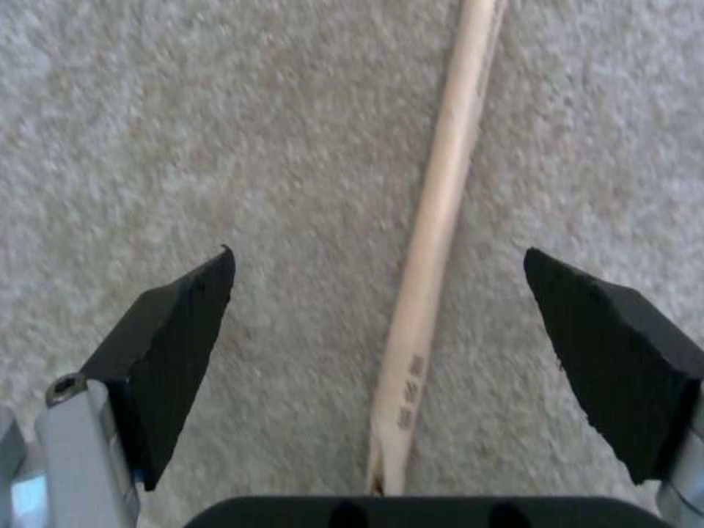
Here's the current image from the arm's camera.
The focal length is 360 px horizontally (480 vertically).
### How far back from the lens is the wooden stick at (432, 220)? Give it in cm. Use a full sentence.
The camera sees the wooden stick at (432, 220) at a depth of 13.3 centimeters.

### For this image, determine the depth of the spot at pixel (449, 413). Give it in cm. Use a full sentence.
The range from the camera to the spot at pixel (449, 413) is 13.9 centimeters.

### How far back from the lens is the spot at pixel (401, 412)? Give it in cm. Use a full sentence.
Relative to the camera, the spot at pixel (401, 412) sits at a depth of 12.6 centimeters.

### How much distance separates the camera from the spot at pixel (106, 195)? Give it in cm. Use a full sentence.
Measured from the camera, the spot at pixel (106, 195) is 14.5 centimeters away.

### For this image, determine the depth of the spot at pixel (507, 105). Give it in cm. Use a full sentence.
The range from the camera to the spot at pixel (507, 105) is 14.4 centimeters.

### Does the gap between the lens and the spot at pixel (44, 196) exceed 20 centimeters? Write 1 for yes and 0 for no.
0

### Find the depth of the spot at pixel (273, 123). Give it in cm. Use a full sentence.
Measured from the camera, the spot at pixel (273, 123) is 14.5 centimeters away.

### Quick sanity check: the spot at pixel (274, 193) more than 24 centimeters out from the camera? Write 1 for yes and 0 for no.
0

